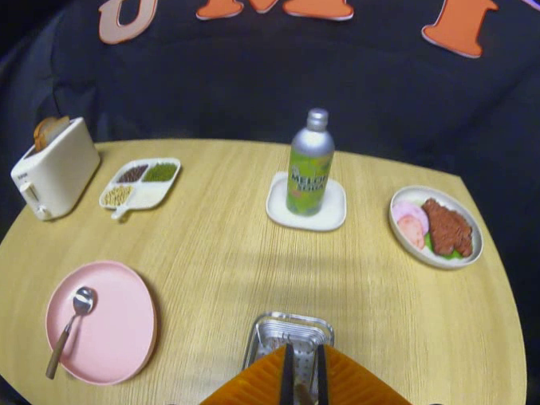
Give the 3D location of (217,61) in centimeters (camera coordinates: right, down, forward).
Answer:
(-14.4, -41.0, 55.8)

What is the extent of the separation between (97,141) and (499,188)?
56.53 inches

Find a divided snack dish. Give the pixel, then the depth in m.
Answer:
(143, 182), 0.499 m

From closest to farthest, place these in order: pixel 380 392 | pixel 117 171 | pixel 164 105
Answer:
pixel 380 392, pixel 117 171, pixel 164 105

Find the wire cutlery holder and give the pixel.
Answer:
(287, 332)

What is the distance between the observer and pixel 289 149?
62.1cm

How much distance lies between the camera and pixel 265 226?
1.401 feet

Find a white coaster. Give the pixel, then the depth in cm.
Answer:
[307,221], 42.5 cm

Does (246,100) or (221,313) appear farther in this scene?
(246,100)

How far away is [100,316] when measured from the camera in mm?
290

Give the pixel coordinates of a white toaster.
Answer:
[54,170]

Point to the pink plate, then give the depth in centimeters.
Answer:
(118, 338), 26.7 centimeters

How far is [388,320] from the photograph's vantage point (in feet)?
0.943

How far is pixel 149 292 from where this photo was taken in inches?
13.07

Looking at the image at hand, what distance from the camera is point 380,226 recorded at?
42.0cm

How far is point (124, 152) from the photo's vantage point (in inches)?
25.17

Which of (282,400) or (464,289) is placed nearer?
(282,400)

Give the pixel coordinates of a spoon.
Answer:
(69, 328)

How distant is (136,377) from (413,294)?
0.415m

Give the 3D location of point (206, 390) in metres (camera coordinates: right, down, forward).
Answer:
(-0.088, 0.246, 0.226)

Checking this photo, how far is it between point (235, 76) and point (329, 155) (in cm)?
41.4

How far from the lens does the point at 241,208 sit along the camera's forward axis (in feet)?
1.517

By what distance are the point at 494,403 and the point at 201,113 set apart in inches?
38.01
